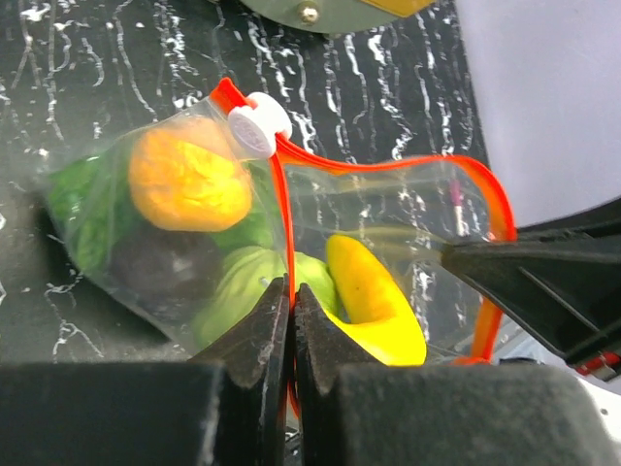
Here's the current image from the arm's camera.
1. Looking at this photo, what's the depth of the spot at <506, 402>? Roughly is fine. Don't use digits.
Thirty-two millimetres
2. Compute the depth of the spot at <1, 375> in camera coordinates. Roughly is fine. Don't use digits.
Thirty-three millimetres
3. Which is closer: the spot at <537, 25>, the spot at <588, 322>?
The spot at <588, 322>
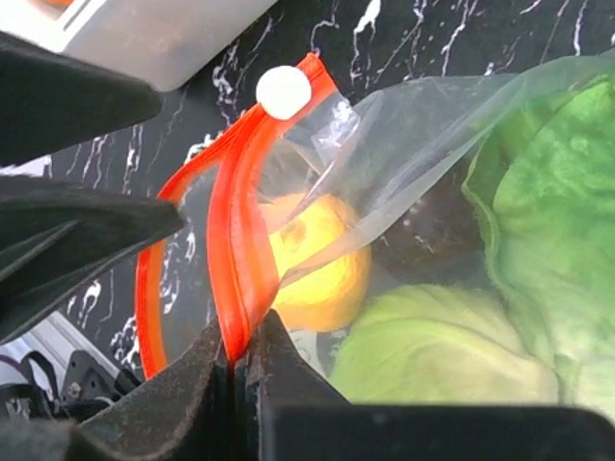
4. Looking at this photo, what's the depth of the spot at <378, 388>? Roughly is fine. Don't use digits.
Two hundred forty-four millimetres
5. Compute the depth of the spot at <55, 303> in camera coordinates. Roughly is fine. Don't use digits.
Two hundred three millimetres
6. Which is closer: the spot at <182, 100>, the spot at <167, 384>?
The spot at <167, 384>
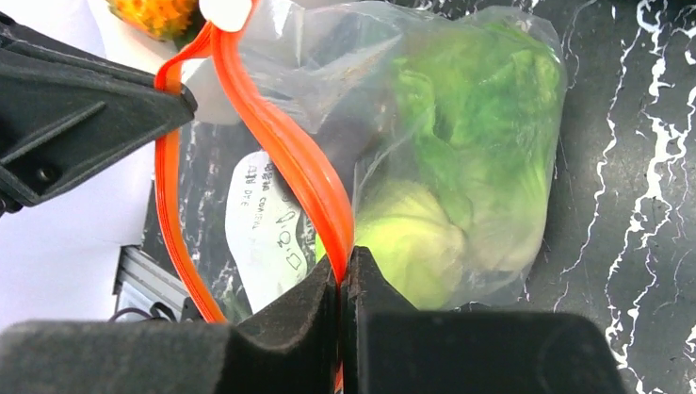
7. Looking at this photo, what's the depth of the spot at <618, 307>? Roughly is fine. Don't use digits.
Three hundred thirteen millimetres
8. Compute the depth of the spot at <300, 303> in camera coordinates. Roughly is fine. Don't use digits.
Ninety-four millimetres
9. Which is closer: the spot at <21, 349>, the spot at <24, 320>?
The spot at <21, 349>
